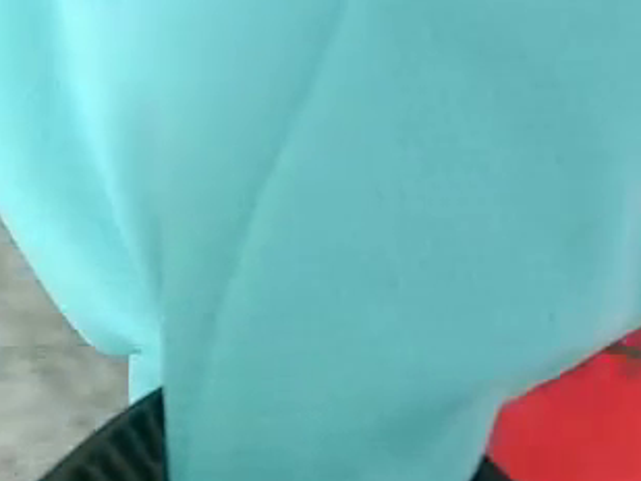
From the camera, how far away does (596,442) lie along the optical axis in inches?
7.51

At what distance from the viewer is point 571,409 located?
0.189m

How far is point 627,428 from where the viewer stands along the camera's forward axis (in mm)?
190

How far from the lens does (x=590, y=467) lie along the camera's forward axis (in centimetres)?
19.2
